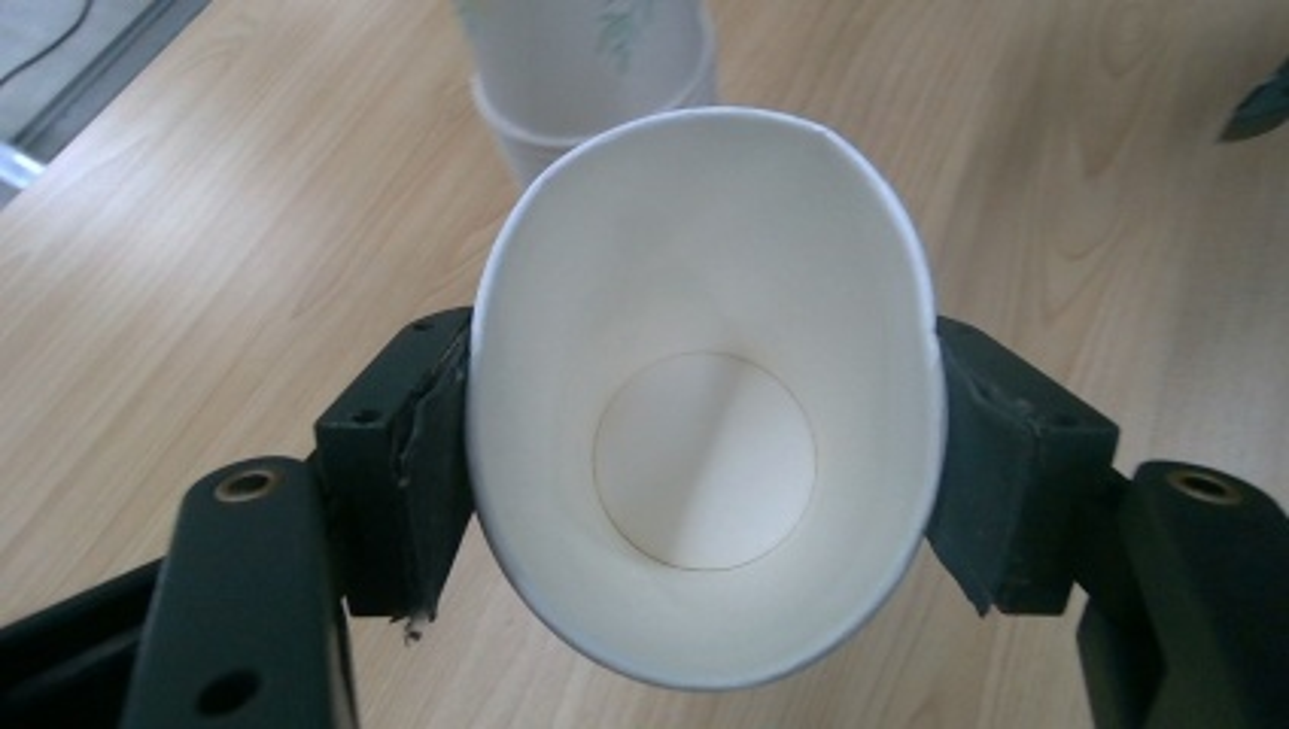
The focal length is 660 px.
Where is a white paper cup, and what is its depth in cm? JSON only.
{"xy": [703, 408], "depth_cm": 13.7}
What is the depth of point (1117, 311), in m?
0.239
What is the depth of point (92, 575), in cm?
25.8
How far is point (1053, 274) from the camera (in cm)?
24.9
